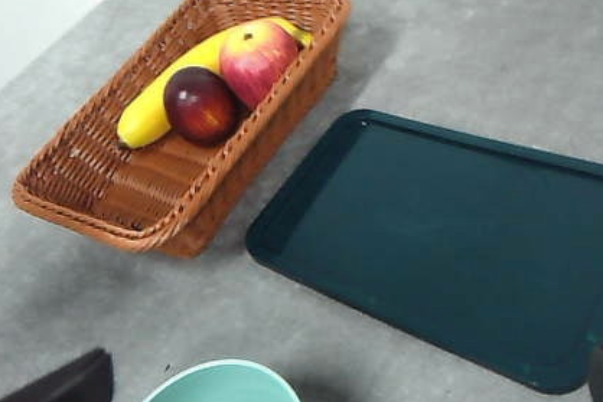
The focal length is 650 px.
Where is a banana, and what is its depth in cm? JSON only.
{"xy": [147, 115], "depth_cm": 56.5}
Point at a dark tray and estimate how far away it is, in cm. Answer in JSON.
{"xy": [462, 239], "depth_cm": 43.8}
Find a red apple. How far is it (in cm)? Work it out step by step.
Position in the image: (256, 59)
Endpoints: (230, 86), (283, 27)
Apparent size = sqrt((283 - 230)**2 + (86 - 27)**2) = 79 px
True size ~ 6.7 cm
Distance = focal length * true size / apparent size = 650 * 6.7 / 79 = 55.1 cm
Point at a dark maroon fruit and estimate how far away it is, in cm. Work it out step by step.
Position in the image: (202, 105)
Endpoints: (169, 122), (229, 92)
Apparent size = sqrt((229 - 169)**2 + (122 - 92)**2) = 67 px
True size ~ 5.6 cm
Distance = focal length * true size / apparent size = 650 * 5.6 / 67 = 54.3 cm
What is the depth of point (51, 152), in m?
0.556
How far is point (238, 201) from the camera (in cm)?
53.3
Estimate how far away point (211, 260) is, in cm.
50.1
